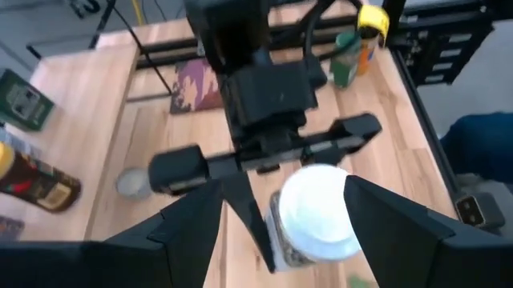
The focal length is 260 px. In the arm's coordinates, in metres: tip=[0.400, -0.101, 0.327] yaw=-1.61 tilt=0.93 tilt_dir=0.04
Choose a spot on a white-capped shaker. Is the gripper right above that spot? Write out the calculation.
White-capped shaker: at (314, 215)
Spot straight below the gripper: (283, 203)
Gap right in the picture: about 0.014 m
Gap up in the picture: about -0.005 m
Picture right, in the arm's axes = (cos(yaw), sin(yaw)) = (cos(-1.61), sin(-1.61)) = (-0.039, -0.999)
Picture up, in the arm's axes = (-sin(yaw), cos(yaw)) = (0.999, -0.039)
Move = gap right * picture right + gap up * picture up = 0.014 * (-0.039, -0.999) + (-0.005) * (0.999, -0.039) = (-0.006, -0.014) m
Target = tip + move = (0.400, -0.101) + (-0.006, -0.014) = (0.394, -0.115) m
Length of the move = sqrt((-0.006)^2 + (-0.014)^2) = 0.015 m
Lined up (within 0.02 m)? 0.015 < 0.02, so yes
